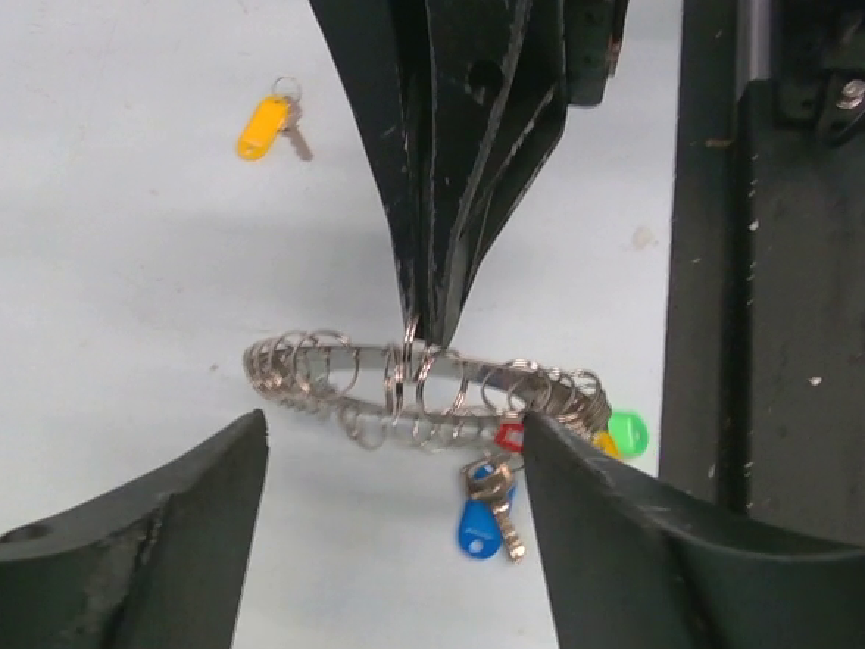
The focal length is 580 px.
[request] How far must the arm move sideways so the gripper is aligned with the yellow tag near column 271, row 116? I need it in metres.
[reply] 0.081 m left.
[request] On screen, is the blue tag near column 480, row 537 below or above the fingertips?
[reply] Below.
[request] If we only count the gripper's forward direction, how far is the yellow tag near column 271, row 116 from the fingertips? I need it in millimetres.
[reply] 281 mm.
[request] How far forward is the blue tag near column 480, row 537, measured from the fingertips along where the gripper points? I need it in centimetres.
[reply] 3.1 cm.
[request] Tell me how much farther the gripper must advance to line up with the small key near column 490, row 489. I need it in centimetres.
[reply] 5.2 cm.
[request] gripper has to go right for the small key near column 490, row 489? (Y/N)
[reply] Y.
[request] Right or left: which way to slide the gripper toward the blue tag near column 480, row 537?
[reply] Right.
